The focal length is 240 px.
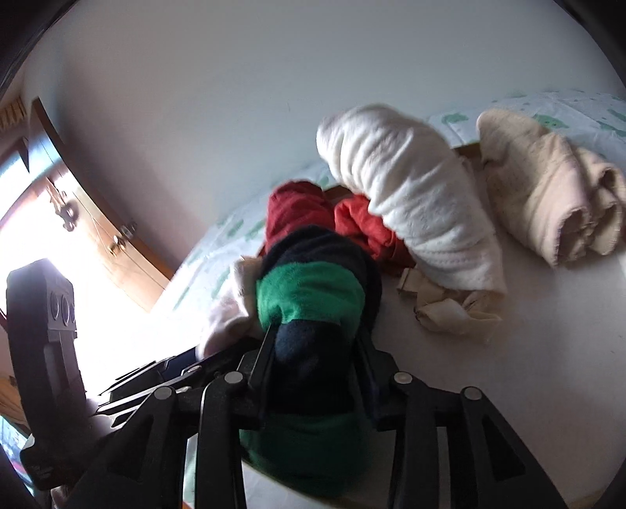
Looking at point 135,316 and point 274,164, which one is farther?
point 135,316

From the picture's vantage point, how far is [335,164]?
0.14 metres

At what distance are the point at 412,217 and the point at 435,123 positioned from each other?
1.124ft

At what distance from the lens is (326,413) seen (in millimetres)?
79

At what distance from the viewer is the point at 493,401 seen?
7.3 cm

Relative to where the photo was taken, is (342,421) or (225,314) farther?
(225,314)

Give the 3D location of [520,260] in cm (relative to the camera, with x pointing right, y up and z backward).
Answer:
(12.2, 0.6, -10.5)

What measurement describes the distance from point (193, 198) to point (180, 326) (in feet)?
1.62

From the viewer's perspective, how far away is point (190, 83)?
1.240 ft

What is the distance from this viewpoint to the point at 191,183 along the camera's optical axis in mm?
616

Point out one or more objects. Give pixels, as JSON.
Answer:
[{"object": "white lid", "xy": [548, 333]}, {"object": "beige roll", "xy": [556, 204]}]

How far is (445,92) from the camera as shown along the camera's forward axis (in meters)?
0.30

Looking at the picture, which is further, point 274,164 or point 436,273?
point 274,164

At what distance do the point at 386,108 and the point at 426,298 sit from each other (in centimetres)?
11.6

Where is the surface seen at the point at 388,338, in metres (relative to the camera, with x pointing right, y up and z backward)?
(0.042, -0.039, -0.131)

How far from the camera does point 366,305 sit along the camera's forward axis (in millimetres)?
125

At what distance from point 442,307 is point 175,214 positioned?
86.5 cm

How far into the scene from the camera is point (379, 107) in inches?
4.79
